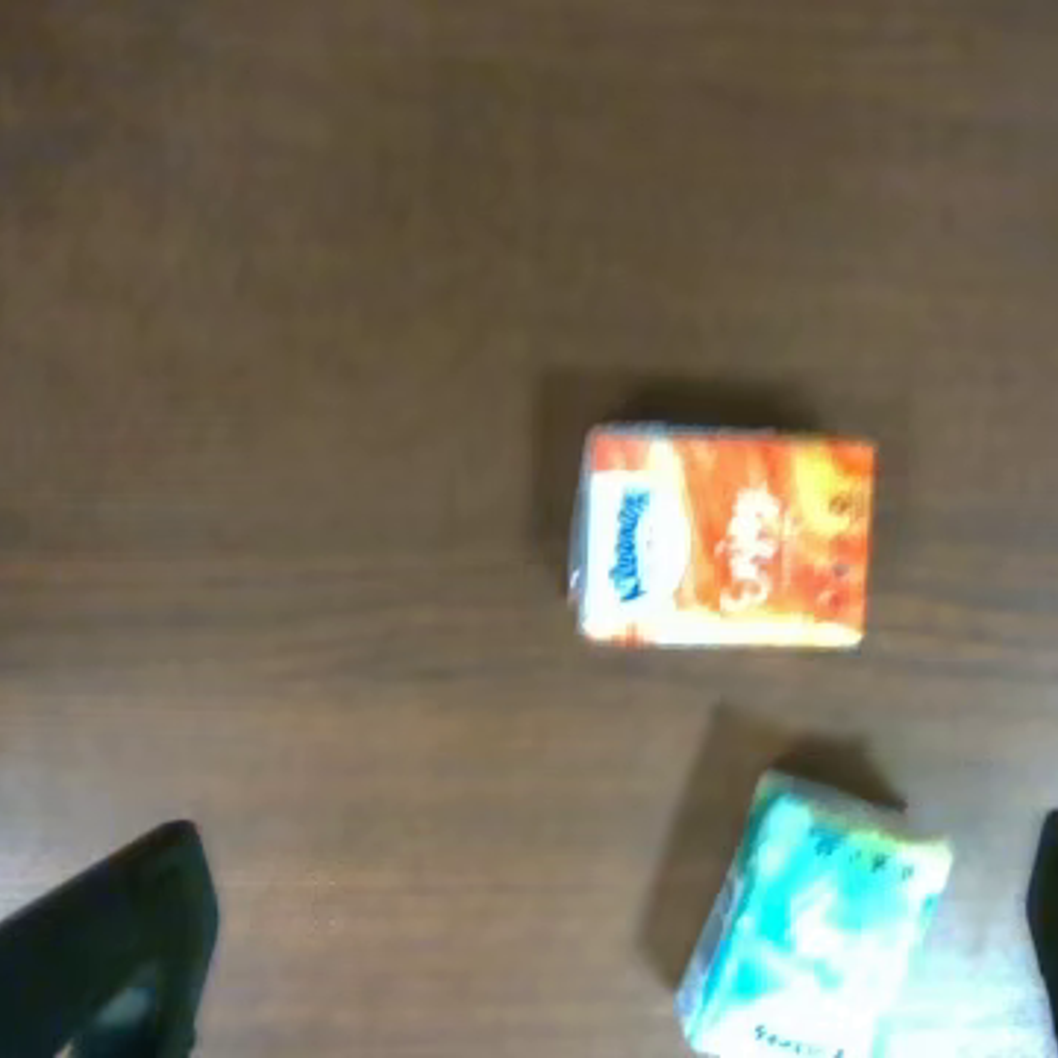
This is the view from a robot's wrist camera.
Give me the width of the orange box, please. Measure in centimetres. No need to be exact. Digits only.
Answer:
8
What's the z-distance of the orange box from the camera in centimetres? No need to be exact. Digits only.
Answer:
25
